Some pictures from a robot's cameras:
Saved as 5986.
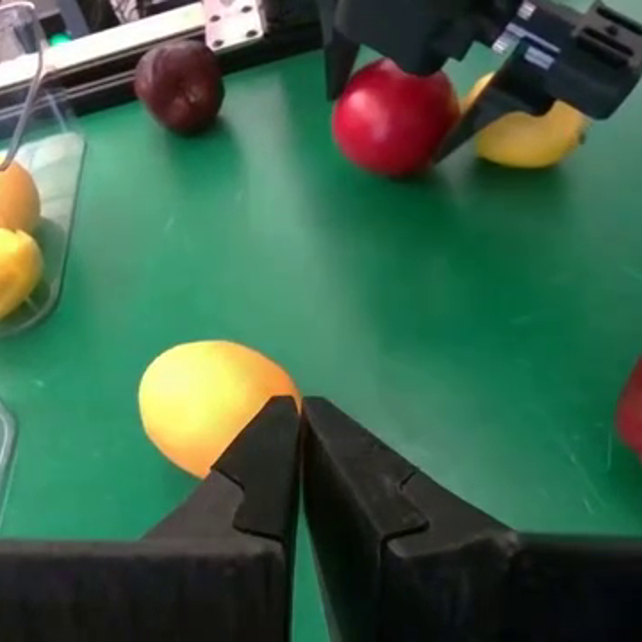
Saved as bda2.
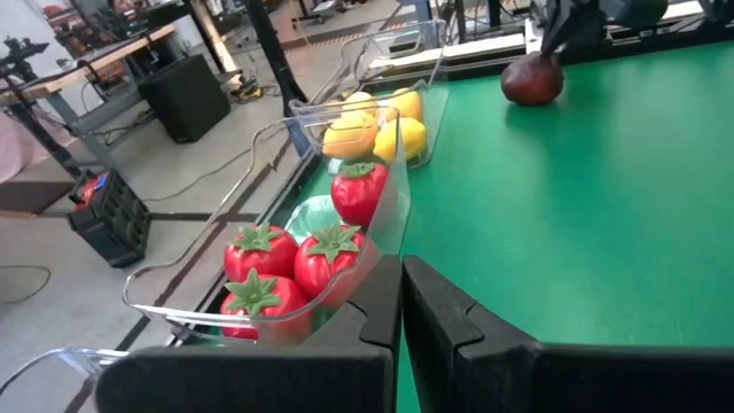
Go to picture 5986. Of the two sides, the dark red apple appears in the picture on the left.
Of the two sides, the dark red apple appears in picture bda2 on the right.
